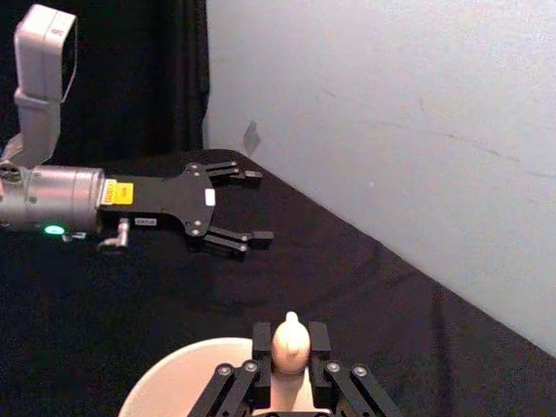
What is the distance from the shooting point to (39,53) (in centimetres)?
20.7

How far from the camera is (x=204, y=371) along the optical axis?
27.6cm

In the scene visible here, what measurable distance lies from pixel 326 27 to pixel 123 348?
1.653 feet

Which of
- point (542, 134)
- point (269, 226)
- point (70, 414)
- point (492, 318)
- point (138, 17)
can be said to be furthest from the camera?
point (138, 17)

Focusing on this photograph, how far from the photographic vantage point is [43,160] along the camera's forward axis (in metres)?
0.273

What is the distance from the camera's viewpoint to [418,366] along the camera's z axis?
364 mm

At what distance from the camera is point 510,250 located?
16.32 inches

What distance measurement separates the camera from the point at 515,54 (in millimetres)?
374

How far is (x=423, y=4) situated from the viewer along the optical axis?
44.1 cm

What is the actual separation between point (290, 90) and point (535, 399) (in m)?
0.542

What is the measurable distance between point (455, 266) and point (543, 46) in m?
0.252

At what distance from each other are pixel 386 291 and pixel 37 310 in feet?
1.246

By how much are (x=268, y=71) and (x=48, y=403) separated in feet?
1.990

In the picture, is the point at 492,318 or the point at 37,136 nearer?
the point at 37,136

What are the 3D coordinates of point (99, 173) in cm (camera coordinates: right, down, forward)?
(-15.2, -2.9, 32.3)

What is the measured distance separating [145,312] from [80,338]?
64 mm

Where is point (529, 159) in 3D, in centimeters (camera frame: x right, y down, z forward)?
(24.9, -4.9, 38.2)

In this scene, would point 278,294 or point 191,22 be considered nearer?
point 278,294

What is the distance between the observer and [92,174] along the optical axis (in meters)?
0.316

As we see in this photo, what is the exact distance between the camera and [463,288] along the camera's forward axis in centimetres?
46.9

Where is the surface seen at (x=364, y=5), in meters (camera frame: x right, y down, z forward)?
(0.114, -0.268, 0.507)

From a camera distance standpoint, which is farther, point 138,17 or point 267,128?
point 138,17

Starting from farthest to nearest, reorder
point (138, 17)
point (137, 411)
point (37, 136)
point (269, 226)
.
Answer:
1. point (138, 17)
2. point (269, 226)
3. point (37, 136)
4. point (137, 411)
